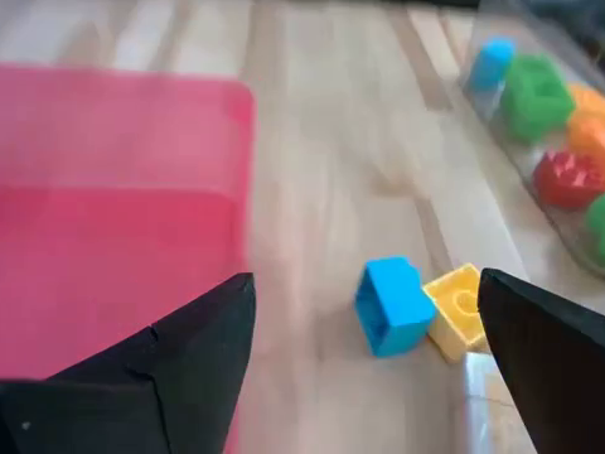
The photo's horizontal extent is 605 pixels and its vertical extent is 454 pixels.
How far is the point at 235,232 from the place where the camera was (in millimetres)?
226

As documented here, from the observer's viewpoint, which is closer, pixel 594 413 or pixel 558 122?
pixel 594 413

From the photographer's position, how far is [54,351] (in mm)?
180

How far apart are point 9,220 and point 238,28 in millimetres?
252

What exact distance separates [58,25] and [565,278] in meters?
0.419

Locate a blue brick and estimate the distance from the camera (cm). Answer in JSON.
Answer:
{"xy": [392, 305], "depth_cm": 16.8}

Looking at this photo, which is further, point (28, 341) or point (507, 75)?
point (507, 75)

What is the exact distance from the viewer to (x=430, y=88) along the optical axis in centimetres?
33.7

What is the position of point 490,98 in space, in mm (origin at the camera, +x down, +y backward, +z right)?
(-98, -300, 144)

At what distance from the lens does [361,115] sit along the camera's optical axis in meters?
0.304

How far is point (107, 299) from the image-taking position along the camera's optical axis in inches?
7.73

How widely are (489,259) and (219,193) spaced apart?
0.524 ft

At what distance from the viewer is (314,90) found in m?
0.321

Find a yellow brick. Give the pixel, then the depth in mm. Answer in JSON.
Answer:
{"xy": [454, 309], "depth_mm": 179}

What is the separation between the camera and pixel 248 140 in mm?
276

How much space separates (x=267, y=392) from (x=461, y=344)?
85 mm

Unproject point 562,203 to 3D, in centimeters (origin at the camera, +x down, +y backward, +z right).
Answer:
(-1.5, -24.8, 16.7)

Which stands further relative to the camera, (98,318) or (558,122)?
(558,122)

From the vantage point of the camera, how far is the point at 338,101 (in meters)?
0.314
